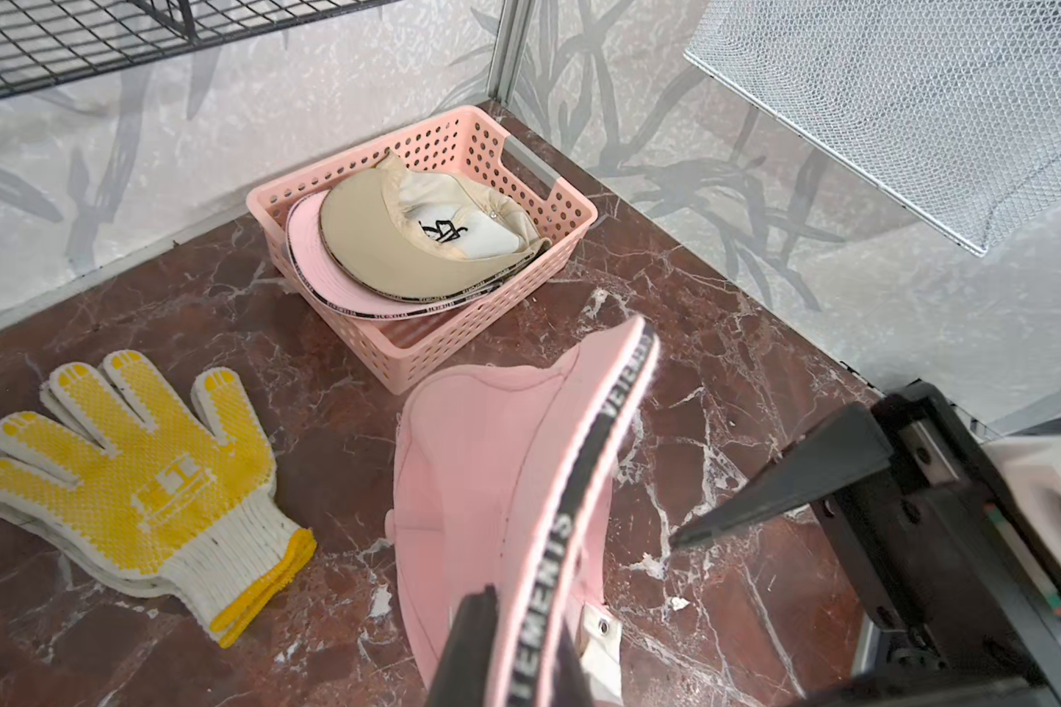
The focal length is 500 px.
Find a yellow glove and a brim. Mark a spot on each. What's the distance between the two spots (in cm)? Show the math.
Yellow glove: pixel (134, 481), depth ~ 35.4 cm
Brim: pixel (550, 506), depth ~ 7.6 cm
Gap across the image ~ 28.4 cm
Depth gap = 35.4 - 7.6 = 27.8 cm
Total distance = sqrt(gap across the image**2 + depth gap**2) = sqrt(28.4**2 + 27.8**2) = 39.7 cm
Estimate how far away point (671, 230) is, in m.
0.77
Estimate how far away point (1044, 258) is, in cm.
53.5
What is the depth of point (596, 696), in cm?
12.9
